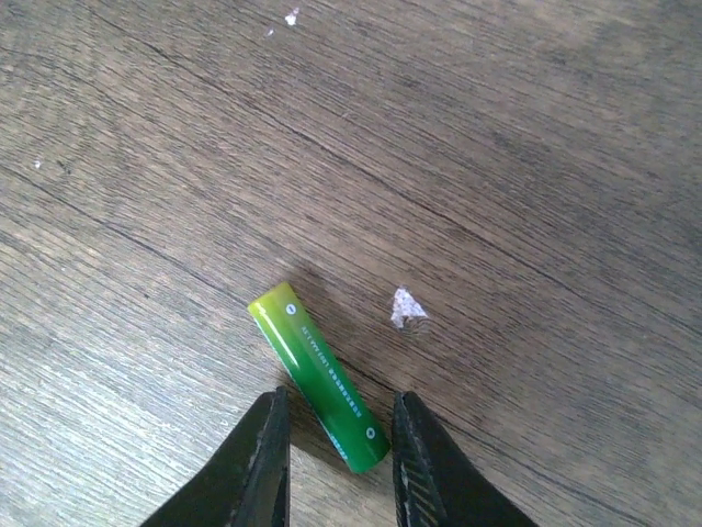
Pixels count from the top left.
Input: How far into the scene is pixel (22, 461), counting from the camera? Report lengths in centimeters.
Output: Roughly 10.9cm
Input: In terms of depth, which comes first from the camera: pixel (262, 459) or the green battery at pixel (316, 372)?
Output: Pixel (262, 459)
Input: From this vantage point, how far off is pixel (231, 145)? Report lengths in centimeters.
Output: Roughly 9.7cm
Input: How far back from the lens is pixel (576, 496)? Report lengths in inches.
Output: Roughly 3.7in
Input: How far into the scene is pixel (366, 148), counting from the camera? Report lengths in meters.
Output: Roughly 0.093m
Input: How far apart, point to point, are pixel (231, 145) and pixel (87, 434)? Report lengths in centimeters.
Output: Roughly 8.0cm
